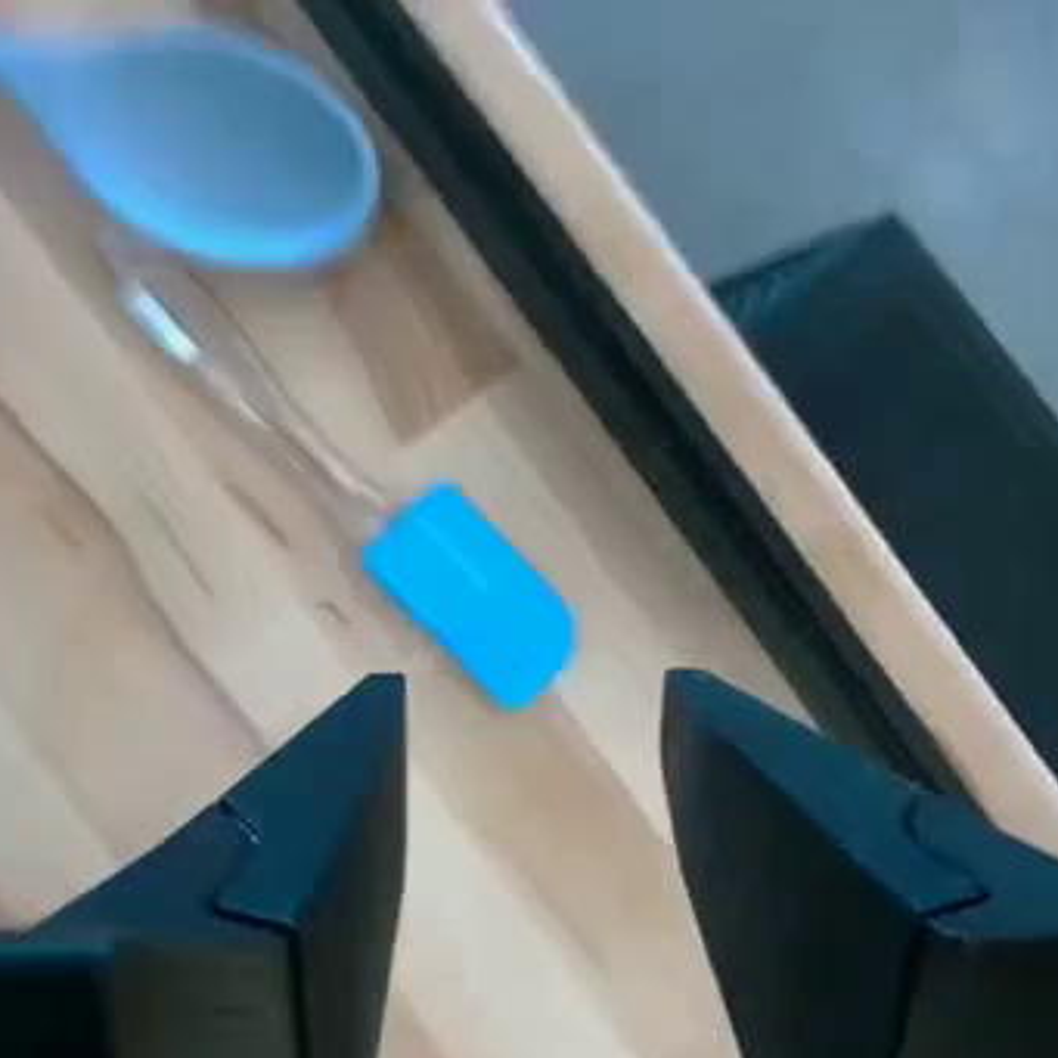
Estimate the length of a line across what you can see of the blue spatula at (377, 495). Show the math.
Real size: about 16.7 cm
Edge pixels: (121, 239), (553, 671)
Apparent size = sqrt((553 - 121)^2 + (671 - 239)^2) = 611 px
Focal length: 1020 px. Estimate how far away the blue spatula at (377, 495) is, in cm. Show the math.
Distance = focal length * real size / apparent size = 1020 * 16.7 / 611 = 27.9 cm
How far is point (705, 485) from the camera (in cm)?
25.7
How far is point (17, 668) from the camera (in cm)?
28.6
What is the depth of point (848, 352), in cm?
59.2
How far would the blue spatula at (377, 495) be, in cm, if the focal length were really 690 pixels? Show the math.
Distance = focal length * real size / apparent size = 690 * 16.7 / 611 = 18.9 cm
